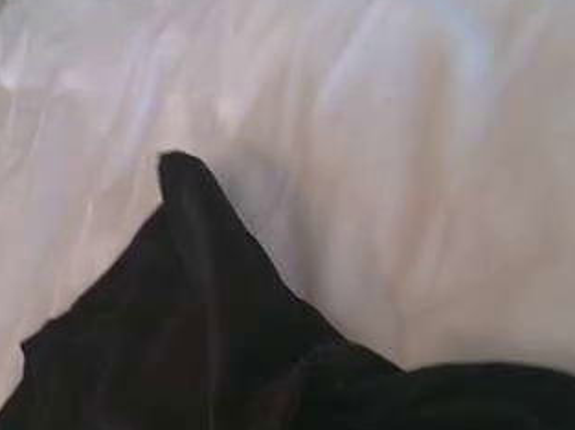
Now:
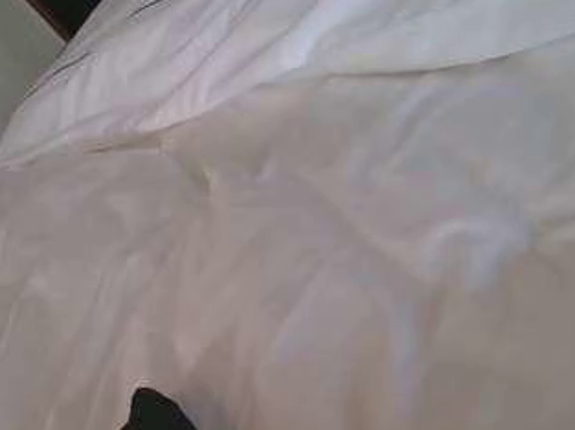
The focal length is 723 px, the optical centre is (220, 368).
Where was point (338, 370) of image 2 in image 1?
[400, 101]
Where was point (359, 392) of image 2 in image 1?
[423, 119]
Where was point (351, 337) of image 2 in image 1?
[414, 64]
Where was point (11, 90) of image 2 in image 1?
out of view
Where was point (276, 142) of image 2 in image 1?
out of view
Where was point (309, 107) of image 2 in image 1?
out of view
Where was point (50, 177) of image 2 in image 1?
out of view
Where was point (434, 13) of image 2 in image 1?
out of view
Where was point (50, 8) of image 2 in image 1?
out of view
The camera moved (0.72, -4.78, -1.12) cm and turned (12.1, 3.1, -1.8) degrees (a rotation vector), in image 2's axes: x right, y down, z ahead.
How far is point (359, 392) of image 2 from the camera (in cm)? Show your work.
Same point in image 1: (423, 119)
Lens distortion: small
Corrected for the turn = (423, 119) rotated by (-12.1, -3.1, 1.8) degrees = (378, 288)
Shift in y = 288 - 392 = -104 px
Pixels from centre = 288 - 368 = -80 px
Depth = (focal length · move down - pixels from centre · move ahead) / shift = (723 · (-4.78) - (-80) · (-1.12)) / (-104) = (-3455.94 - 89.6) / (-104) = -3545.54 / (-104) = 34.1 cm
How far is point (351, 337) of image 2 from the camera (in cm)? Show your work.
Same point in image 1: (414, 64)
Lens distortion: small
Corrected for the turn = (414, 64) rotated by (-12.1, -3.1, 1.8) degrees = (369, 239)
Shift in y = 239 - 337 = -98 px
Pixels from centre = 239 - 368 = -129 px
Depth = (focal length · move down - pixels from centre · move ahead) / shift = (723 · (-4.78) - (-129) · (-1.12)) / (-98) = (-3455.94 - 144.48) / (-98) = -3600.42 / (-98) = 36.7 cm
